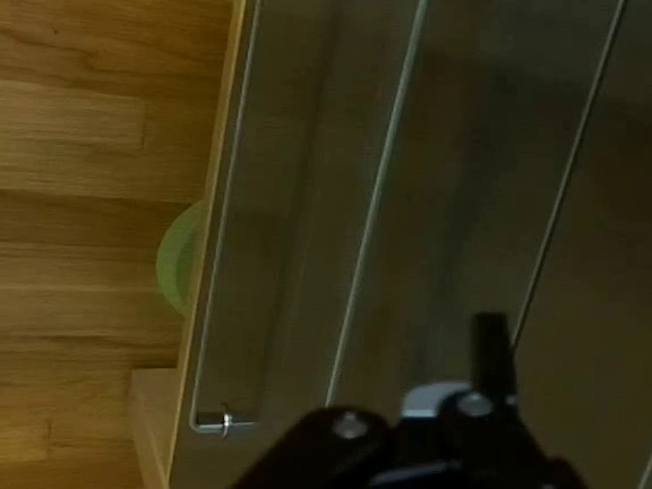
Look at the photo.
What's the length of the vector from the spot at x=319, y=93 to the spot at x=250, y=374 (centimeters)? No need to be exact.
about 23 cm
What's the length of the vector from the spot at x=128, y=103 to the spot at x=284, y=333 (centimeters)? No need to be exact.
about 44 cm
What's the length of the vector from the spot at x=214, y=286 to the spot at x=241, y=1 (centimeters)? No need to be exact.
about 23 cm
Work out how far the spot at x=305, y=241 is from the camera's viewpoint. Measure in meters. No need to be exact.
about 0.54 m
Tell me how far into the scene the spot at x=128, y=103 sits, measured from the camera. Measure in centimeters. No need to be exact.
about 92 cm
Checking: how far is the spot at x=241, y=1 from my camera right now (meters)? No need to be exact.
about 0.68 m
